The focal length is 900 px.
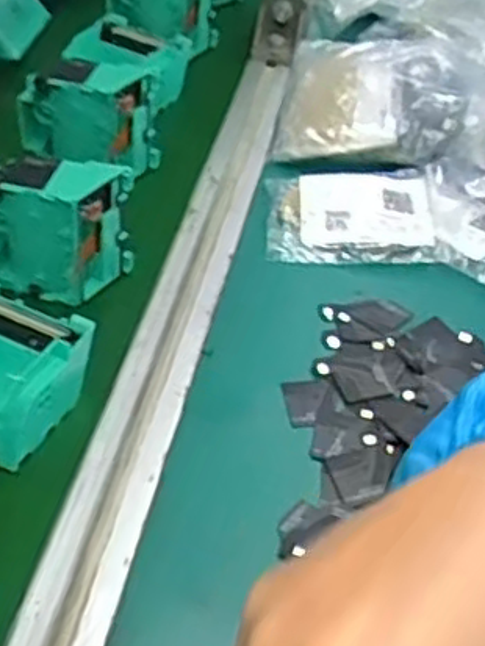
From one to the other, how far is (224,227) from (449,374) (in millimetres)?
167

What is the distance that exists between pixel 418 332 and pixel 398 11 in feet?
1.093

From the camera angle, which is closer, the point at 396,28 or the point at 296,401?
the point at 296,401

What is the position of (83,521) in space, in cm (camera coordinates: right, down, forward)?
(-7.1, 8.9, 39.9)

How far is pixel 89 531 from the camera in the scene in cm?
39.6

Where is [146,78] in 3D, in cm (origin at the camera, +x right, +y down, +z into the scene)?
(-5.9, -15.0, 55.5)

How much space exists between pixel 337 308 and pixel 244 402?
0.085 metres

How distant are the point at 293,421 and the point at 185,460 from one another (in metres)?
0.058

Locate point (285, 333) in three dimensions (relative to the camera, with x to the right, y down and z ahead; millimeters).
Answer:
(23, 6, 490)

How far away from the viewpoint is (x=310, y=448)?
1.435 feet

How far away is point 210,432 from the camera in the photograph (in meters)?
0.445

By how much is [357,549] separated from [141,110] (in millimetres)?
414

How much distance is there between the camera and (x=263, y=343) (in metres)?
0.483

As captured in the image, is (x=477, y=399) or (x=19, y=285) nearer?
(x=477, y=399)

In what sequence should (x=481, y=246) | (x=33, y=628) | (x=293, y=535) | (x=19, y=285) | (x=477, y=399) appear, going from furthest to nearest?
1. (x=481, y=246)
2. (x=19, y=285)
3. (x=293, y=535)
4. (x=33, y=628)
5. (x=477, y=399)

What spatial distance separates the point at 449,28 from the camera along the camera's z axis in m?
0.696

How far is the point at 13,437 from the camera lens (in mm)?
413

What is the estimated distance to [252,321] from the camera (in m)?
0.494

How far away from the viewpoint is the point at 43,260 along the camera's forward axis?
48.9 cm

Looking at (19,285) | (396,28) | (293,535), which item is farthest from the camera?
(396,28)

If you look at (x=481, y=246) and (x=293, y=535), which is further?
(x=481, y=246)

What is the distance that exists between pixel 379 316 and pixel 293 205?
0.319 ft

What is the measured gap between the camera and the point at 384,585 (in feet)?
0.632
